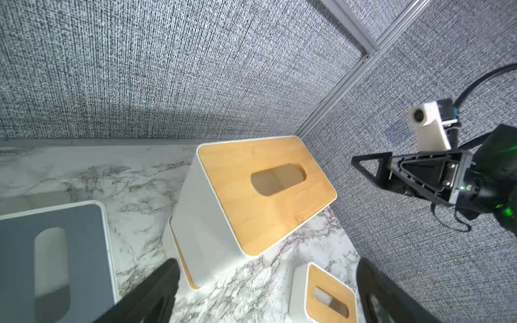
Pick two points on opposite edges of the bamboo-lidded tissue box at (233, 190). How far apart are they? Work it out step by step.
Physical span ≈ 12.5 cm
Opposite edges: (203, 144), (270, 246)
Apparent span = √((270 − 203)² + (246 − 144)²) = 122 px
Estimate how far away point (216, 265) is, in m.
0.21
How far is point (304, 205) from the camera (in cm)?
23.8
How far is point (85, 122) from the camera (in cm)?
39.6
